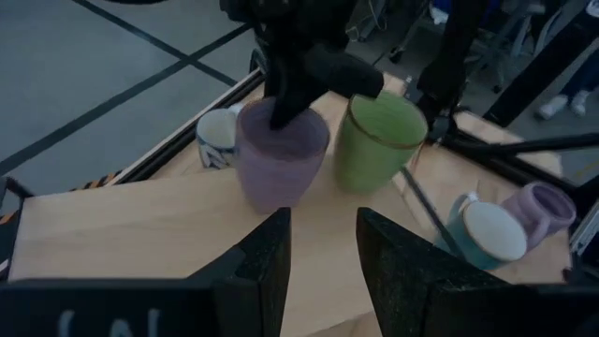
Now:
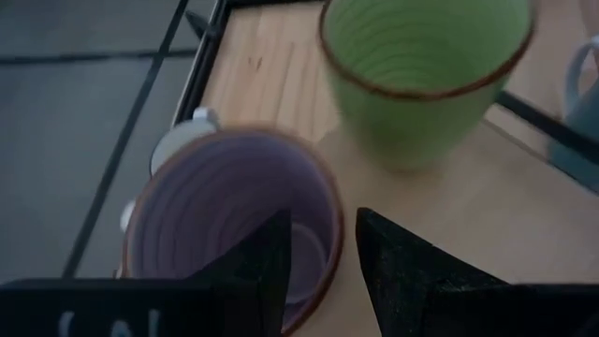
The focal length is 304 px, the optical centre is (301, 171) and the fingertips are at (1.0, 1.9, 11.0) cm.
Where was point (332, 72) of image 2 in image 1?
[348, 120]
